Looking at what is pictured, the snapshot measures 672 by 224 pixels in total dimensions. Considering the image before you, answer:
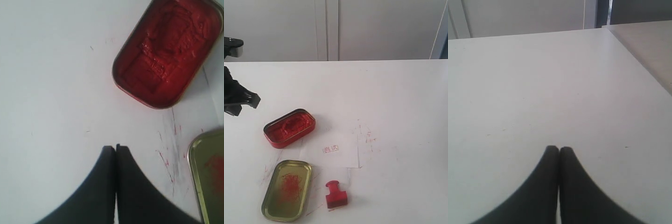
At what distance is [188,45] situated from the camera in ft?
0.834

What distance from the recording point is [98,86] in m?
0.269

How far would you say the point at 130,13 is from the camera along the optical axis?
0.862ft

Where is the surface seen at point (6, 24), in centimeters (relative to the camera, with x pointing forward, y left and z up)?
(27.3, 12.6, 10.5)

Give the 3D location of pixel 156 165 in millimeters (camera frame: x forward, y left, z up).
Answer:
(267, -51, -61)

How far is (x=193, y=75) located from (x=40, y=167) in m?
0.201

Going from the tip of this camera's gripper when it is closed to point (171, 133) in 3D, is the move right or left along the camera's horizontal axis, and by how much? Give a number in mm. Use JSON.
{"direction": "right", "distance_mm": 67}

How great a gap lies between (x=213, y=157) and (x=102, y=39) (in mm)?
183

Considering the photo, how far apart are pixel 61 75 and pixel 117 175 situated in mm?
199

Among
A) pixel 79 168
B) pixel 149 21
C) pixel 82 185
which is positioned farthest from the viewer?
pixel 79 168

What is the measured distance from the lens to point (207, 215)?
26.2cm

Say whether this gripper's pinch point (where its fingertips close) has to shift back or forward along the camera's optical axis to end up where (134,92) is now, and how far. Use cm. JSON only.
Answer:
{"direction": "forward", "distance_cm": 12.8}

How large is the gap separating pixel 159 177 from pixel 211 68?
0.137 metres

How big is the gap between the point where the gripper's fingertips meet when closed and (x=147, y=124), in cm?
15.2

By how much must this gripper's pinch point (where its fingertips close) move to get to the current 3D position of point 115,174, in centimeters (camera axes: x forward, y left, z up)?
(-2.8, 0.0, 0.2)

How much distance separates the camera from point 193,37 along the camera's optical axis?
25.4 cm

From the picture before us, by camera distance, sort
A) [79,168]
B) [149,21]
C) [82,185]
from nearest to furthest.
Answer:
[82,185]
[149,21]
[79,168]

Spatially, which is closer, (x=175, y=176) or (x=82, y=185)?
(x=82, y=185)

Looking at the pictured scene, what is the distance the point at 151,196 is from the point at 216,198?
0.225m

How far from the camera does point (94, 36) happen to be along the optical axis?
0.265 m

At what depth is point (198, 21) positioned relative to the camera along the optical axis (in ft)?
0.829

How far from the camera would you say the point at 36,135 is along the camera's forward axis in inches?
10.70

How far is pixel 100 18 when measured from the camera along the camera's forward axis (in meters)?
0.264

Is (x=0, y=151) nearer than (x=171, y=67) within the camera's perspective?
No

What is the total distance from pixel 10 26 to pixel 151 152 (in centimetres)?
22.4

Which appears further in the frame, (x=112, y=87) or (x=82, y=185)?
(x=112, y=87)

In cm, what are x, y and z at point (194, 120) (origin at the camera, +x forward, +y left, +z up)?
(26.2, -9.3, -1.0)
